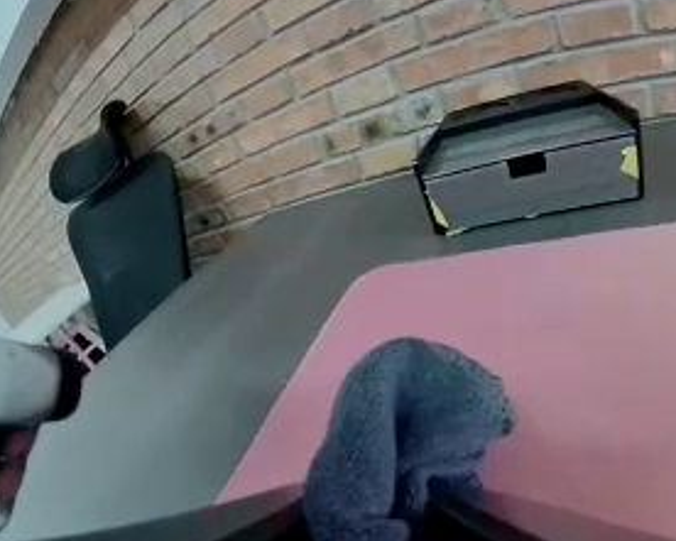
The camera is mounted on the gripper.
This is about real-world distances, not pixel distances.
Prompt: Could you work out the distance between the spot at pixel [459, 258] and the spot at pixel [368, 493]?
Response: 10.1 inches.

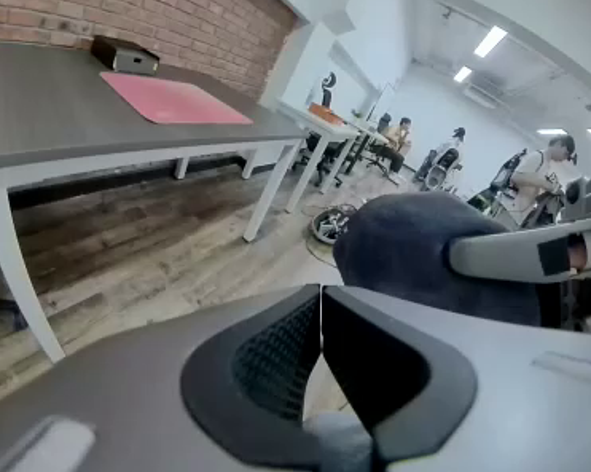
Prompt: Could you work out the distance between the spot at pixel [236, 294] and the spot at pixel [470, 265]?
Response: 46.5 inches.

